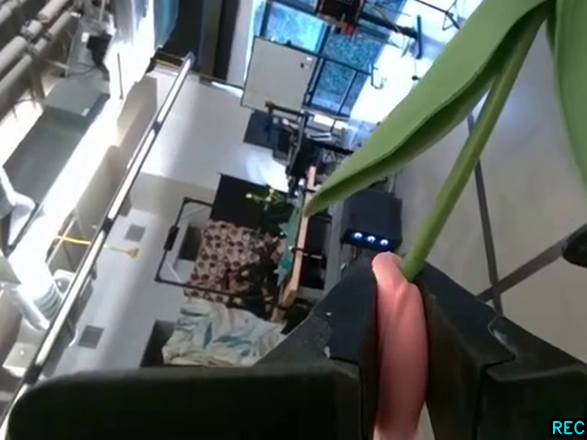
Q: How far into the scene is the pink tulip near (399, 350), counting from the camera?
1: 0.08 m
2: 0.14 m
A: 1
